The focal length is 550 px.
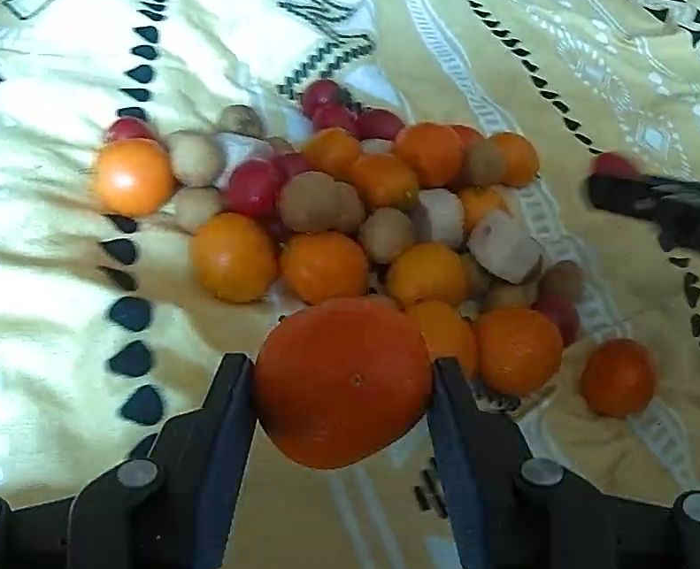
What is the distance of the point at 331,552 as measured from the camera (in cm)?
16.8

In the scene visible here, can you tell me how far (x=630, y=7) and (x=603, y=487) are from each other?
0.63m

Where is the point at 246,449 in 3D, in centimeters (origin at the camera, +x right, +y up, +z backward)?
(-2.0, -3.2, -10.1)

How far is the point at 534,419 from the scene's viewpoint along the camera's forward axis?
225 mm

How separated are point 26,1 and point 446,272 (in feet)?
1.06

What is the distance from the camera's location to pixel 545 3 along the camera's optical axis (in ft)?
1.73

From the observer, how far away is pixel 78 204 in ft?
0.71

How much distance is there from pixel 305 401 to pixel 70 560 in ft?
0.16

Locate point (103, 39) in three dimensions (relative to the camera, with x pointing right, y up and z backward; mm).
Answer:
(-150, 145, -280)

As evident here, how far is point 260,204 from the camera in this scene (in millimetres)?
219

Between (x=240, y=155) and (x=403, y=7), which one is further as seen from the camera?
(x=403, y=7)

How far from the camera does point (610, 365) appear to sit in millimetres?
232

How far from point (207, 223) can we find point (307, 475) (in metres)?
0.11

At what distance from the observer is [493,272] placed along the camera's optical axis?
9.73 inches

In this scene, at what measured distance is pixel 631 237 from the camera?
12.18 inches

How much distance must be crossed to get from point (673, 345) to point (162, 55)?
0.34 meters

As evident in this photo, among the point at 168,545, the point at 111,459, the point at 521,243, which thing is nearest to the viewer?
the point at 168,545

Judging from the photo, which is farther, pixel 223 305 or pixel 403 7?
pixel 403 7

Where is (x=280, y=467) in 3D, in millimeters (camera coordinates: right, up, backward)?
(-24, -65, -183)

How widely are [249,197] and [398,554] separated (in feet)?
0.49

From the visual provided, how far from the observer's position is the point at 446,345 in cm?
20.9

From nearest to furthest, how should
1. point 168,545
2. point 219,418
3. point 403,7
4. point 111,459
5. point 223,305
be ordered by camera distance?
1. point 168,545
2. point 219,418
3. point 111,459
4. point 223,305
5. point 403,7

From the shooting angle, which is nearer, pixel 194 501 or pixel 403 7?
pixel 194 501
